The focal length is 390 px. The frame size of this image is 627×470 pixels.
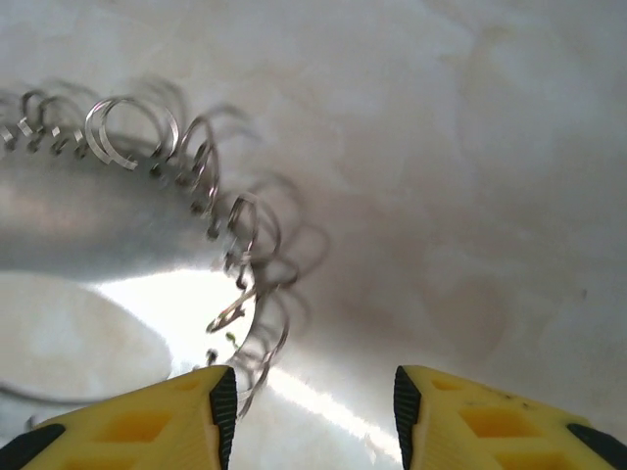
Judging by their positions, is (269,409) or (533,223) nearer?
(533,223)

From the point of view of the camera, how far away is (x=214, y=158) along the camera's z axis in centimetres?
12.7

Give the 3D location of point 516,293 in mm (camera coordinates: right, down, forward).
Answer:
(59, 16, 111)

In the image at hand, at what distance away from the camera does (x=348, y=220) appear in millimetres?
119

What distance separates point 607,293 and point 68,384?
18.5 cm

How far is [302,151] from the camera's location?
121 mm

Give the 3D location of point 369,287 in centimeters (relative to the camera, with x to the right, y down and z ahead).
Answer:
(1.7, 1.5, 12.0)

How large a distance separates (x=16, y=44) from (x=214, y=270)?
110 millimetres

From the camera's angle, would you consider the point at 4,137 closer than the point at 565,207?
No

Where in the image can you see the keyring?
[88, 211]

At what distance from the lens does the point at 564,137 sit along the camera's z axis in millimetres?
105

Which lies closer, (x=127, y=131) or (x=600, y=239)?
(x=600, y=239)

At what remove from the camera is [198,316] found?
133 mm

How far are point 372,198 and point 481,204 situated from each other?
3.1 centimetres

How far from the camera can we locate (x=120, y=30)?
0.13 metres

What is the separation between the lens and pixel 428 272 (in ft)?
0.38

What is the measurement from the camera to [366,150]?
0.382 ft

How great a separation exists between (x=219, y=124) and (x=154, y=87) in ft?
0.09
